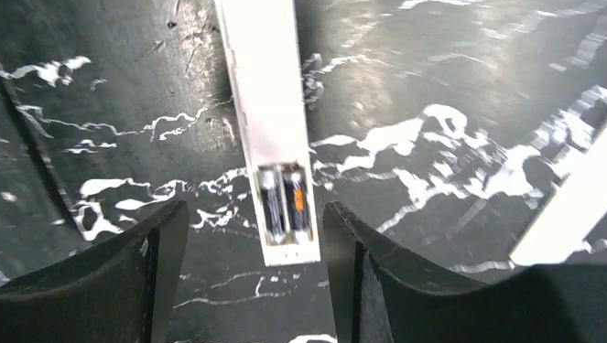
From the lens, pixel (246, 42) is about 6.1 in away.
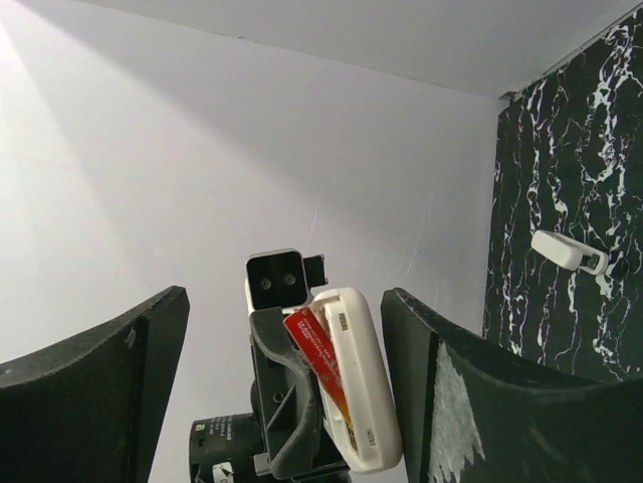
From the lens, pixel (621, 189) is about 21.2 in away.
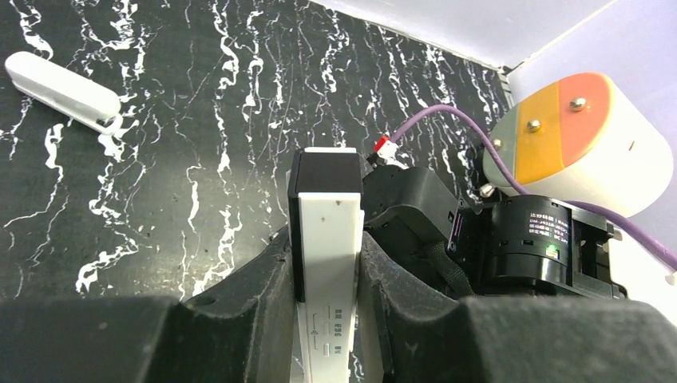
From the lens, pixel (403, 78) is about 27.6 in away.
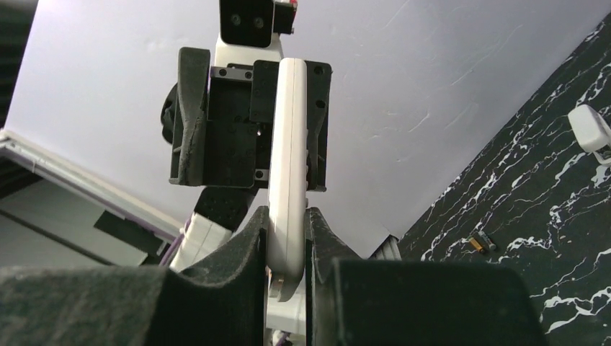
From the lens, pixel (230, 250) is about 3.6 in away.
